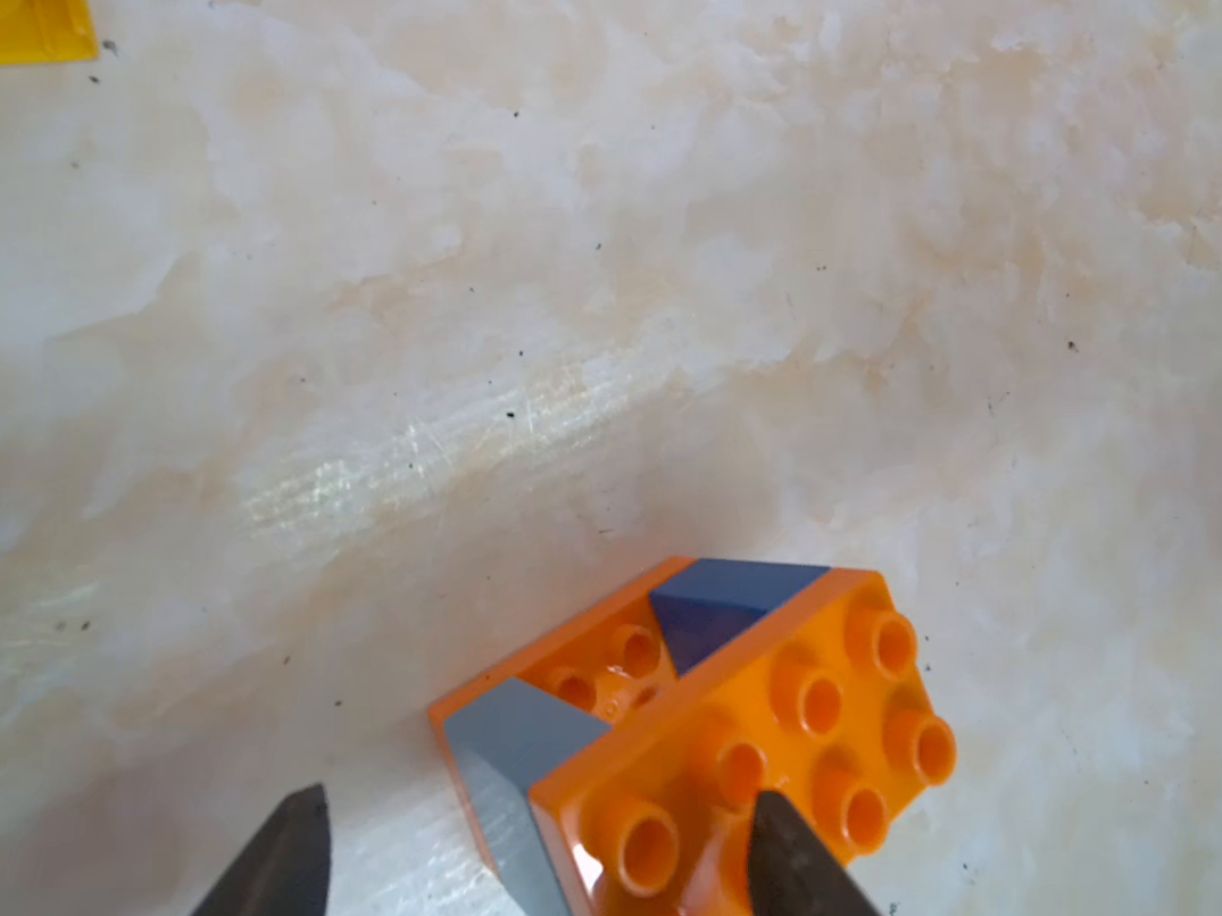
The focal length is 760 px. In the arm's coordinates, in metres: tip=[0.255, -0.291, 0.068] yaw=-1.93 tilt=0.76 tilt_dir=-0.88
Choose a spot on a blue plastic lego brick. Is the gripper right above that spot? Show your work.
Blue plastic lego brick: pixel (715, 597)
Where the gripper would land: (528, 815)
Offset right in the picture ≈ 0.047 m
Offset up in the picture ≈ 0.023 m
Picture right, in the arm's axes = (cos(yaw), sin(yaw)) = (cos(-1.93), sin(-1.93)) = (-0.352, -0.936)
Picture up, in the arm's axes = (-sin(yaw), cos(yaw)) = (0.936, -0.352)
Move = offset right · picture right + offset up · picture up = 0.047 · (-0.352, -0.936) + 0.023 · (0.936, -0.352) = (0.005, -0.052) m
New position = tip + move = (0.255, -0.291) + (0.005, -0.052) = (0.260, -0.343) m
Distance to move = √(0.005² + (-0.052)²) = 0.052 m
Lined up (within 0.02 m)? 0.052 ≥ 0.02, so no
